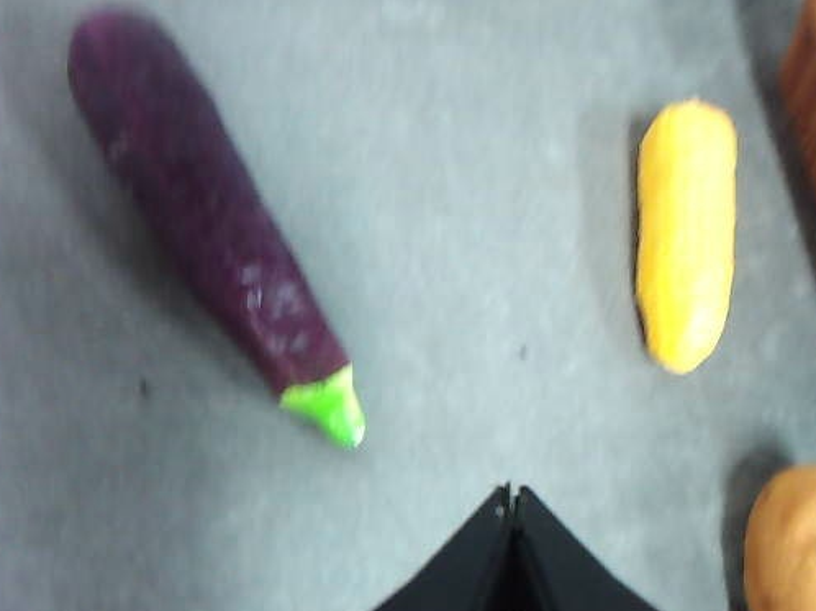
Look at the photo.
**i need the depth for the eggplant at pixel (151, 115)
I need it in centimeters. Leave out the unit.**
24.1

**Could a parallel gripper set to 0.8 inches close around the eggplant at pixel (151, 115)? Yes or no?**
no

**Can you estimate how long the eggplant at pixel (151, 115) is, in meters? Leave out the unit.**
0.153

